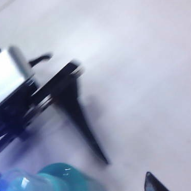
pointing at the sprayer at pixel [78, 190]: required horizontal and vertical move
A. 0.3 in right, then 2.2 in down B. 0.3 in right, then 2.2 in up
A
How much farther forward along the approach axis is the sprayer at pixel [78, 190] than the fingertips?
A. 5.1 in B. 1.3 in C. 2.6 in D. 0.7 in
B
